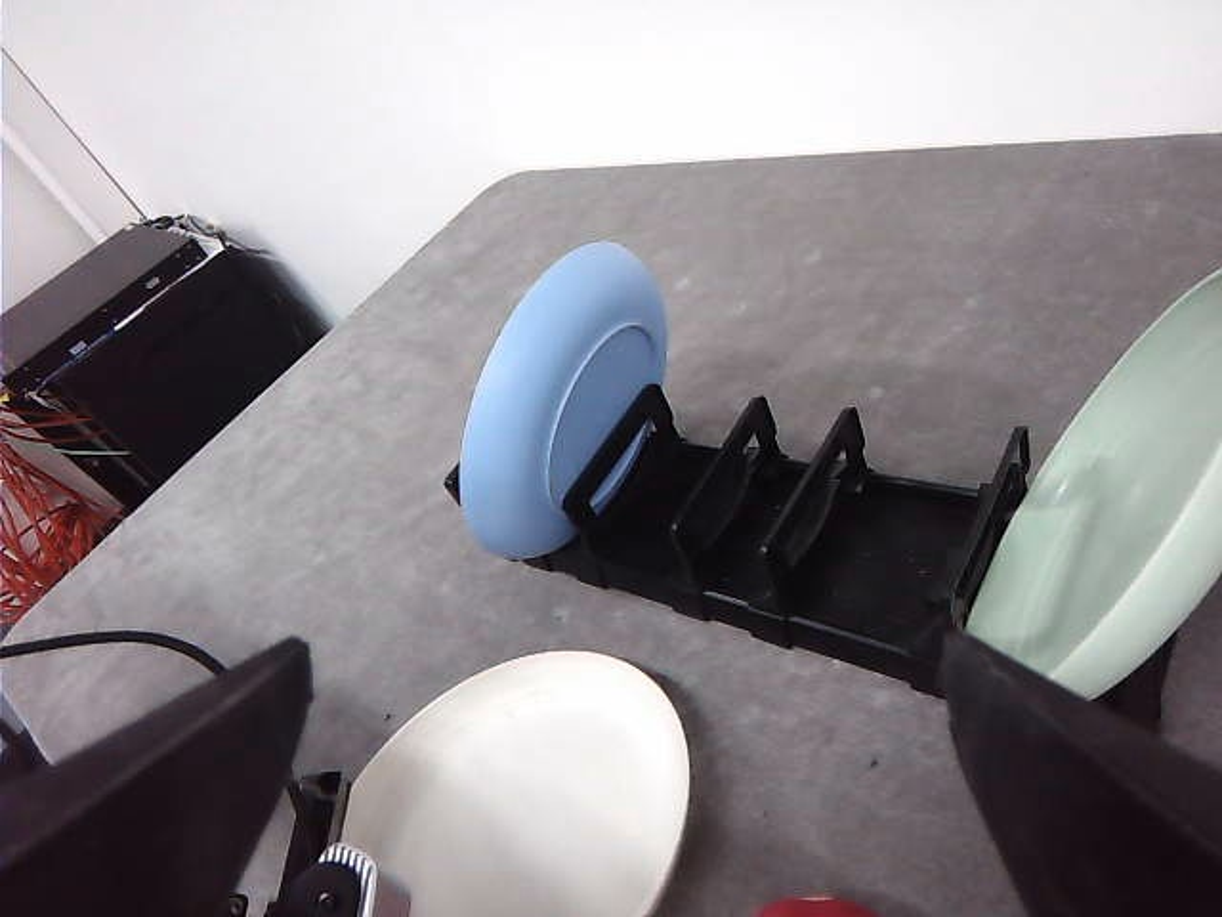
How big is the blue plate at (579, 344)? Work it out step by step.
Actual size ≈ 18.5 cm
Opposite edges: (477, 539), (637, 258)
Size in the image = √((637 − 477)² + (539 − 258)²) = 323 px
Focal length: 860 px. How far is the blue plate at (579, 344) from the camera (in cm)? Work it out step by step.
Depth = focal length × actual size / size in the image = 860 × 18.5 / 323 = 49.3 cm
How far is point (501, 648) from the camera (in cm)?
55.1
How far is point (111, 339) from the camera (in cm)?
157.5
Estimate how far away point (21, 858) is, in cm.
7.1
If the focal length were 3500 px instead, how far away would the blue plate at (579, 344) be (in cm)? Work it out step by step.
Depth = focal length × actual size / size in the image = 3500 × 18.5 / 323 = 200.5 cm
